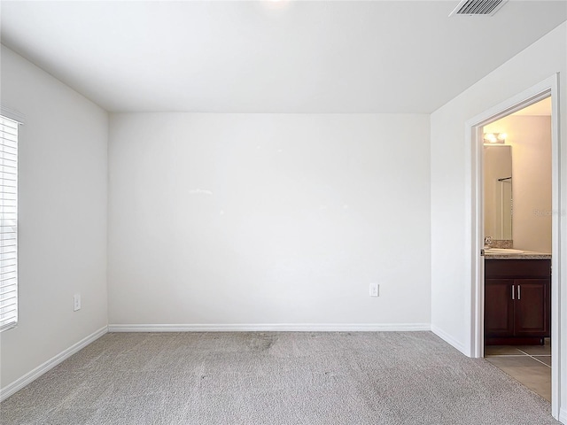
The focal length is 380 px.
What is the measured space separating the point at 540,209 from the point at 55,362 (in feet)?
16.6

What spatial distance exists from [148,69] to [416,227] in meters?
3.08

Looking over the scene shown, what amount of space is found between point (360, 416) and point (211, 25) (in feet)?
8.29

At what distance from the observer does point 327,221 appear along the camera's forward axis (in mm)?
4137

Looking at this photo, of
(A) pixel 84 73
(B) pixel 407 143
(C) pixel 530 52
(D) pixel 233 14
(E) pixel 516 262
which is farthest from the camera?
(B) pixel 407 143

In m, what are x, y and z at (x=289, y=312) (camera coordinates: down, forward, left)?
(1.10, 4.11, -0.06)

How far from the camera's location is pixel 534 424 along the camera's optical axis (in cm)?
222

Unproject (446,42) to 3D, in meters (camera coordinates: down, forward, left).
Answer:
(-1.11, 2.46, -1.07)

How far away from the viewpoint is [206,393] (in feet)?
8.55

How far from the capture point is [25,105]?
2723mm

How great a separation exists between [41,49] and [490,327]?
4.29 metres

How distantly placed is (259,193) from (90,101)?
189 cm

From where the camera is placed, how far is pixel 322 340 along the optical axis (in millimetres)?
3779

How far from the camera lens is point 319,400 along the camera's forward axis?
251cm

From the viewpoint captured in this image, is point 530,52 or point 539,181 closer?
point 530,52

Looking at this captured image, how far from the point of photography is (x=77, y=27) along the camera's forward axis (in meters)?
2.27

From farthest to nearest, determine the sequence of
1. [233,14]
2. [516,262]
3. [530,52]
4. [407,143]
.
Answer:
[407,143] > [516,262] > [530,52] > [233,14]

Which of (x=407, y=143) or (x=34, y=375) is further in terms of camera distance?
(x=407, y=143)

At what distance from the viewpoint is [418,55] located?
2.67m

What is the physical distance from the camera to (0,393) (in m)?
2.46

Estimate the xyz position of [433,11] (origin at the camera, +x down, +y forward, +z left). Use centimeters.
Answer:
(-112, 209, -83)

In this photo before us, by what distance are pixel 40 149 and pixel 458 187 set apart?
11.8 feet
